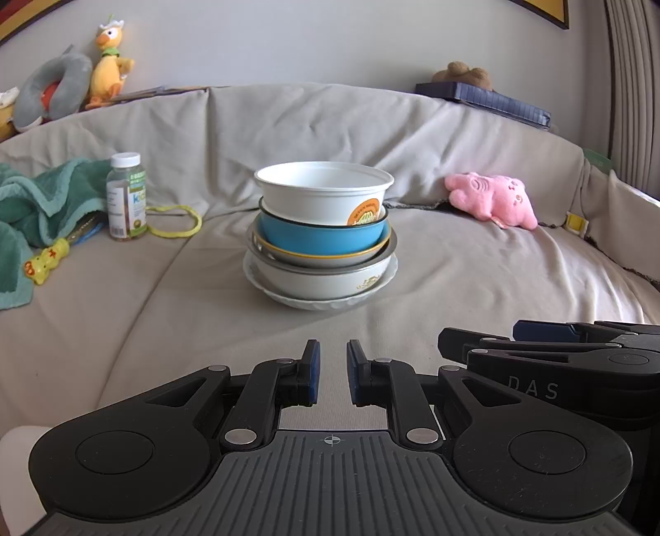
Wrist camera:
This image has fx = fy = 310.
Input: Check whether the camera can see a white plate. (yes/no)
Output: yes
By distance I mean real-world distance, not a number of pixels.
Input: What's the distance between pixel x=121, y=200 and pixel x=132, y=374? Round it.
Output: ~35 cm
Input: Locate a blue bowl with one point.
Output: x=322, y=239
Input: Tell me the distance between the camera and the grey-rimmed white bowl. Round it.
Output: ~30 cm
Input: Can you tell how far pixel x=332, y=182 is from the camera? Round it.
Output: ~36 cm
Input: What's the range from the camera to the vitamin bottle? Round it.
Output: ~46 cm
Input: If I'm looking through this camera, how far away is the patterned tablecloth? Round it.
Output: not in this picture
